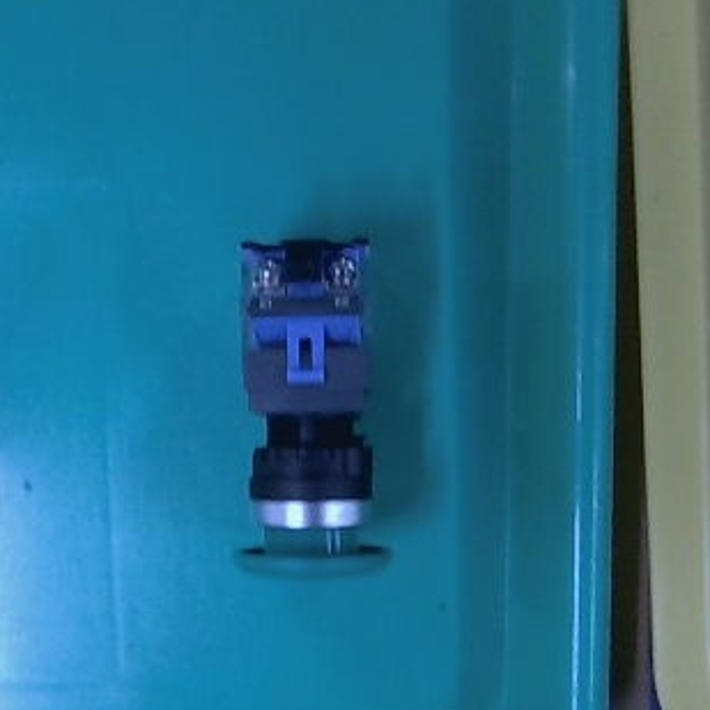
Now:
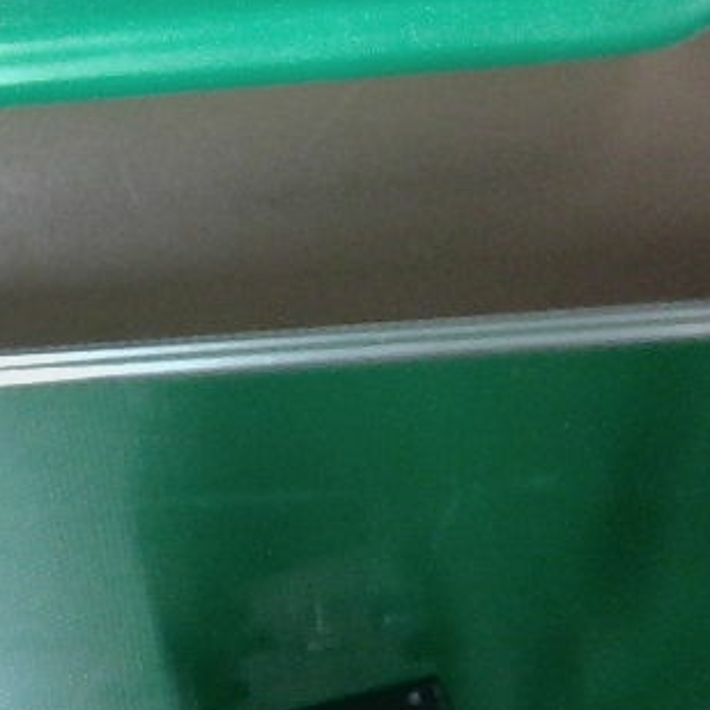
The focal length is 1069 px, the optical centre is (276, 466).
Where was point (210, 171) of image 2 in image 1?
out of view
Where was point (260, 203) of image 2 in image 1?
out of view
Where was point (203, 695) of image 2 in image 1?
out of view
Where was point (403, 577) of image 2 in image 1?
out of view
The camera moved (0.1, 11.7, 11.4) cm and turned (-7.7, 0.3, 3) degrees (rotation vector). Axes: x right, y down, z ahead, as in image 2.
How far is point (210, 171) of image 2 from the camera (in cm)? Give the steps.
Same point in image 1: out of view, so can't triangulate
Estimated depth: about 19.5 cm
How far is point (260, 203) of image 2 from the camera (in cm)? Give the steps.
Same point in image 1: out of view, so can't triangulate
Estimated depth: about 19.5 cm
